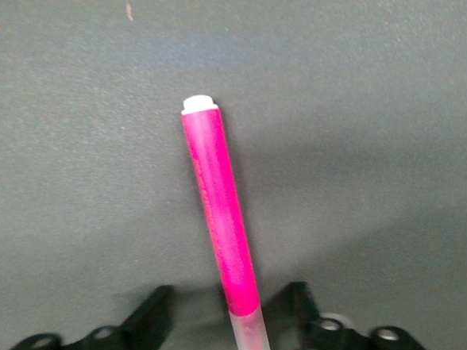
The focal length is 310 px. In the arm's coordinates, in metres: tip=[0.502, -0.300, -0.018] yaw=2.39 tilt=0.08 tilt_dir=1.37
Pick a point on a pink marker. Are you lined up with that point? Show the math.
Pink marker: pixel (201, 117)
Spot straight below the gripper: (233, 310)
Gap right in the picture: about -0.009 m
Gap up in the picture: about 0.099 m
Picture right, in the arm's axes = (cos(yaw), sin(yaw)) = (cos(2.39), sin(2.39)) = (-0.731, 0.683)
Picture up, in the arm's axes = (-sin(yaw), cos(yaw)) = (-0.683, -0.731)
Move = gap right * picture right + gap up * picture up = -0.009 * (-0.731, 0.683) + 0.099 * (-0.683, -0.731) = (-0.061, -0.079) m
Goal = tip + move = (0.502, -0.300) + (-0.061, -0.079) = (0.441, -0.379) m
Distance to move = sqrt((-0.061)^2 + (-0.079)^2) = 0.100 m
Lined up (within 0.02 m)? 0.100 >= 0.02, so no
